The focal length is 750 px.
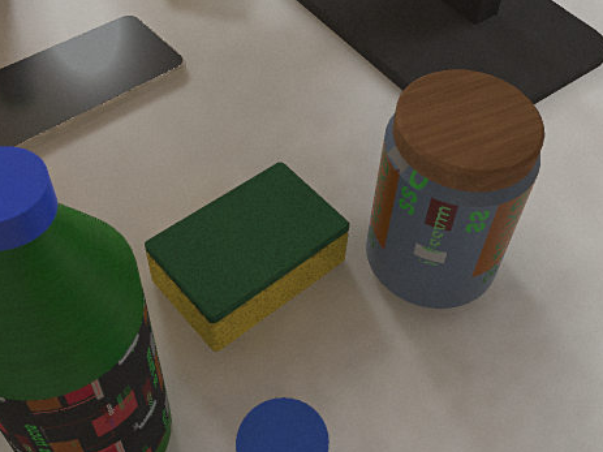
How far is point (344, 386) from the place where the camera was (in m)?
0.387

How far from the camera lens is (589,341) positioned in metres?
0.407

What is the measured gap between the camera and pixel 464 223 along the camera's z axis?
0.349 meters

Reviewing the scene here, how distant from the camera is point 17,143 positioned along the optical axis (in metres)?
0.469

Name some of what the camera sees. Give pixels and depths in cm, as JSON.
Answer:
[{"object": "sponge", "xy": [246, 253], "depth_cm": 39.2}, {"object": "bottle", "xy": [51, 328], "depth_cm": 24.5}]

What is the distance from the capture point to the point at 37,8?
56.4 cm

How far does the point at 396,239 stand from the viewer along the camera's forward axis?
38.1 cm

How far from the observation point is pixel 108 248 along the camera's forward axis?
0.263m

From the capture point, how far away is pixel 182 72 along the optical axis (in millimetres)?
524
